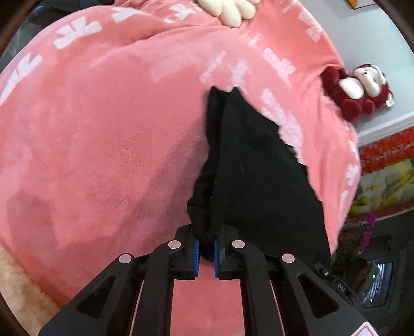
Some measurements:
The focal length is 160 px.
Could you estimate how far the pink blanket at pixel <103, 129> is from the camera? Answer in a sentence.
The distance between the camera and the pink blanket at pixel <103, 129> comes out to 14.7 centimeters.

Could you estimate how far the black garment at pixel <259, 176> is from the camera? Answer in a sentence.
The distance between the camera and the black garment at pixel <259, 176> comes out to 21.1 centimeters.

Could you estimate how far the surface at <169, 177> is from the camera? Answer in a sentence.
The distance between the camera and the surface at <169, 177> comes out to 17.1 centimeters.

